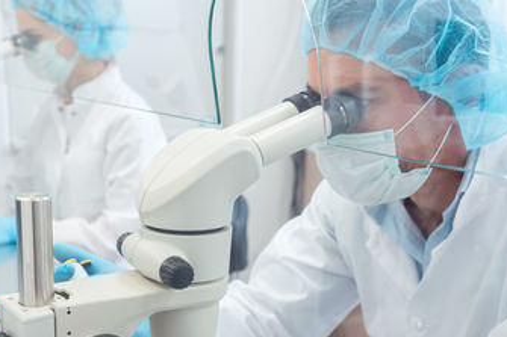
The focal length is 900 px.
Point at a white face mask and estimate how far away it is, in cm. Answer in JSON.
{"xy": [371, 165], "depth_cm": 116.4}
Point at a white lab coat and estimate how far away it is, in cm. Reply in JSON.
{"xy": [91, 160], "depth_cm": 190.4}
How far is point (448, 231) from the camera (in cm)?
128.1
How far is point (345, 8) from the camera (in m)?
1.048
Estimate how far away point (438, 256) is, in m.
1.273
